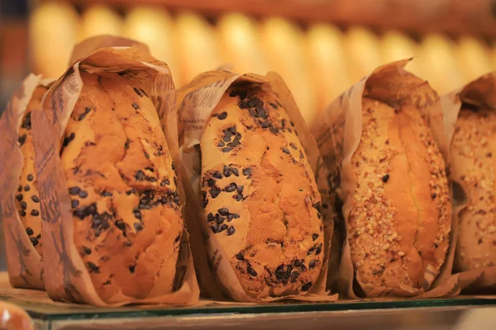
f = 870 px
From the image, the width of the pastry wrapped in paper at <113, 181> is estimated at 4in.
The brown paper wrapper at <54, 183> measures 5in across.
The longest visible dimension of the pastry wrapped in paper at <113, 181> is 8in.
The estimate for the length of the brown paper wrapper at <54, 183> is 8in.
